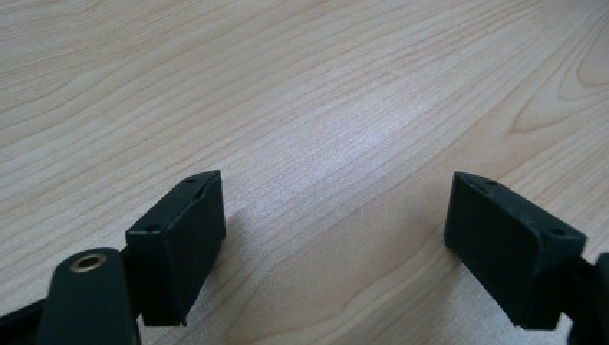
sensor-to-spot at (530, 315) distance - 0.06 m
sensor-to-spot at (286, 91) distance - 0.13 m
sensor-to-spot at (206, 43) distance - 0.15 m
